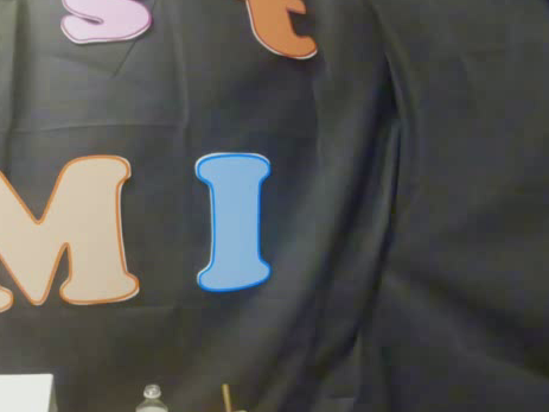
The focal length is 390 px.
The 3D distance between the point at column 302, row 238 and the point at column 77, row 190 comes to 469 millimeters.
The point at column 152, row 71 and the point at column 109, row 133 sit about 177 millimeters from each other.
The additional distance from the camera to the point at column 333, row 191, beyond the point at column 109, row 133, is 203 millimeters.
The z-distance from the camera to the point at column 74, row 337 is 596 millimeters.
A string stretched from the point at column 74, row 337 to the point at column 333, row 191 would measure 646 millimeters.
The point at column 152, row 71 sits 697 millimeters from the camera.
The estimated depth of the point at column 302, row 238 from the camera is 816 millimeters.
